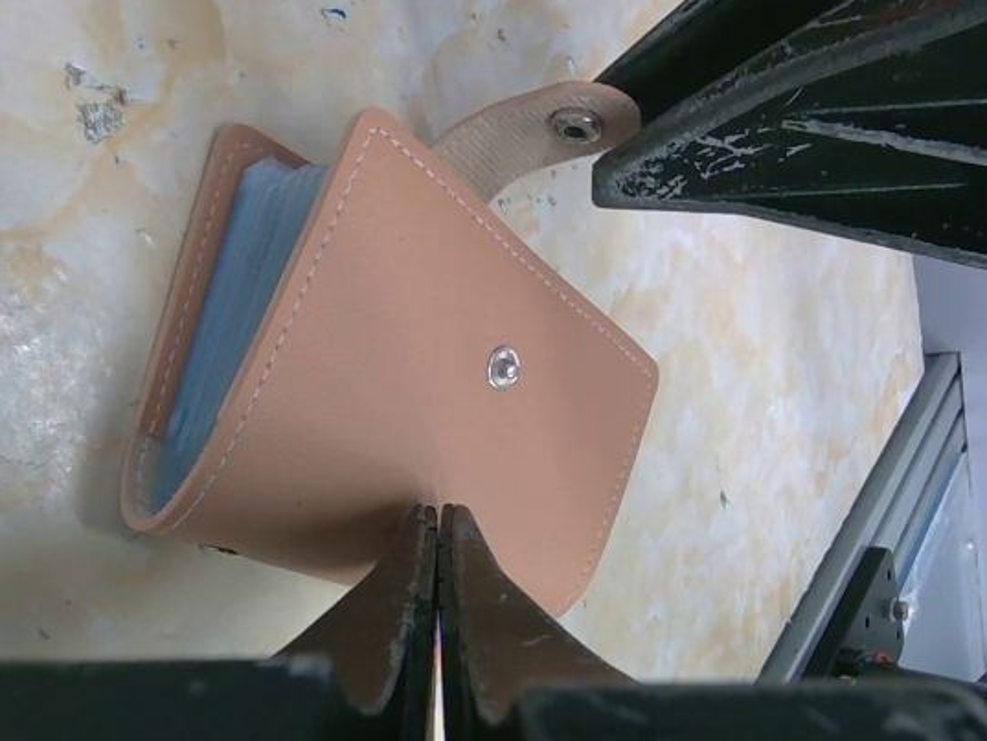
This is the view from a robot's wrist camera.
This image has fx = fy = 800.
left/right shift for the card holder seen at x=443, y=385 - 0.1 centimeters to the right
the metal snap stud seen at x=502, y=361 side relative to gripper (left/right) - Right
